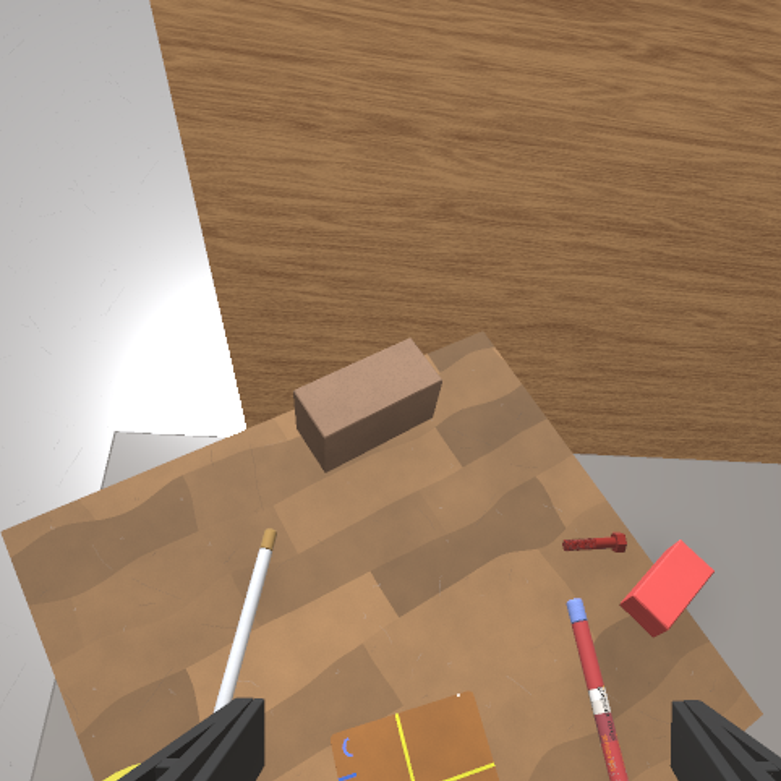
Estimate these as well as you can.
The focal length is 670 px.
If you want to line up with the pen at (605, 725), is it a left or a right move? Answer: right
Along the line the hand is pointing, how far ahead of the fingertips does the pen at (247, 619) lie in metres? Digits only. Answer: 0.253
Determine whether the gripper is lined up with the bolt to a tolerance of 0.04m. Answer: Nope.
